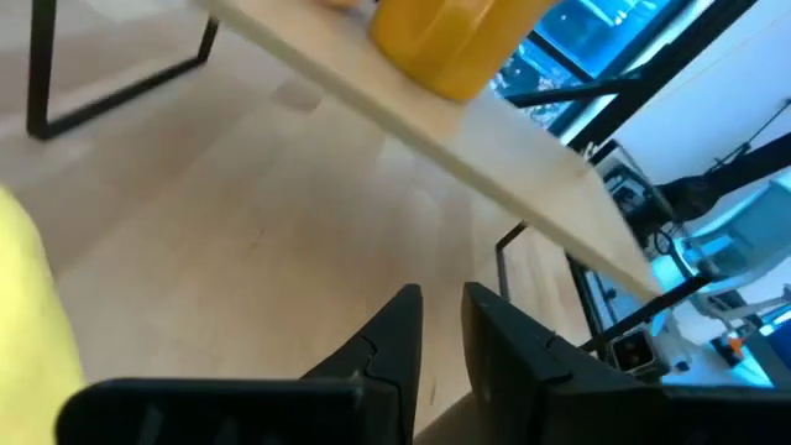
What's the spacing between the jaw tips and the yellow cloth at x=40, y=359, in centimeters? No need to be exact.
Answer: 16 cm
